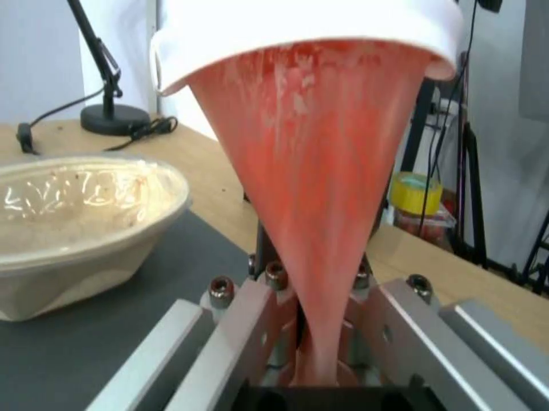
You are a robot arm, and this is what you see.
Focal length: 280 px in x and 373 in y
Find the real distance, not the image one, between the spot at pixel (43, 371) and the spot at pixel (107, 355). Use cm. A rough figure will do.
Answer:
4 centimeters
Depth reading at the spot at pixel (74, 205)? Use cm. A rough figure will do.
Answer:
29 centimeters
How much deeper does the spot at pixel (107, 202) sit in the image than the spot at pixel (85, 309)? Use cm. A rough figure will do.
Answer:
8 centimeters
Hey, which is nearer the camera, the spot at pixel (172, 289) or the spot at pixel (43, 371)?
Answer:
the spot at pixel (43, 371)
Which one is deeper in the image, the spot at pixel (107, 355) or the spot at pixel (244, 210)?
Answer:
the spot at pixel (244, 210)
